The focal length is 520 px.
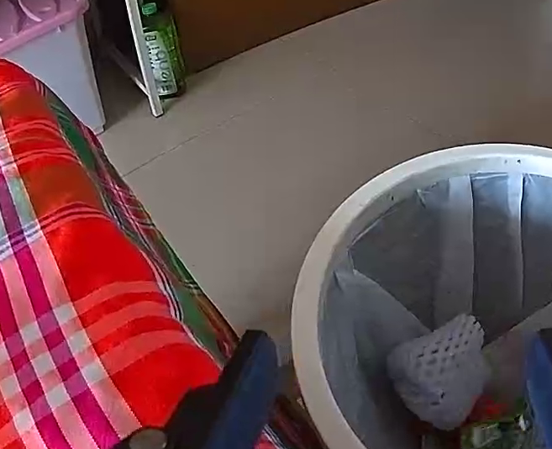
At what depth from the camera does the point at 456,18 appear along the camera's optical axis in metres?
1.391

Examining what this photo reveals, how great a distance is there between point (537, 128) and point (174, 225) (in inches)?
31.30

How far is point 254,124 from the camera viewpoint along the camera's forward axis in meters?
1.112

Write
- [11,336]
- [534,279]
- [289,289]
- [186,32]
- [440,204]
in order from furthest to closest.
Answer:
[186,32] → [289,289] → [534,279] → [440,204] → [11,336]

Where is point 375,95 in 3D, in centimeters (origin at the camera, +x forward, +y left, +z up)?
(114.4, -22.1, 29.6)

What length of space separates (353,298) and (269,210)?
66.4 centimetres

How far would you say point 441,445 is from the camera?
0.315 m

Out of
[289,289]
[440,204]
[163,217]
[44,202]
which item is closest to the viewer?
[44,202]

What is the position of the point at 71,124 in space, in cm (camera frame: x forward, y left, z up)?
(37.5, 16.1, 7.4)

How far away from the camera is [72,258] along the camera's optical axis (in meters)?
0.209

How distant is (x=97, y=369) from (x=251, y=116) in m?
1.001

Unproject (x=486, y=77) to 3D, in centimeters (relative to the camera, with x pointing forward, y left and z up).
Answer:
(116.7, -50.9, 36.6)

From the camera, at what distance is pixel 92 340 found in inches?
7.11

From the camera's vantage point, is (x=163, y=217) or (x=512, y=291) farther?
(x=163, y=217)

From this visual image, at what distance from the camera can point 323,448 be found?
20.1 cm

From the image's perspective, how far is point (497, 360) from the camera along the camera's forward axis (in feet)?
1.177

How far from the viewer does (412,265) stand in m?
0.324

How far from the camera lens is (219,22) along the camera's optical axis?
120.9 cm

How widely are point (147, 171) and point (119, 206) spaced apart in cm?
72.9

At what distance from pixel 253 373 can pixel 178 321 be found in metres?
0.106

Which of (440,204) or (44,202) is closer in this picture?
(44,202)

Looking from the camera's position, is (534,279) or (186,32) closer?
(534,279)

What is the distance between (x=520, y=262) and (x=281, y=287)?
1.721ft
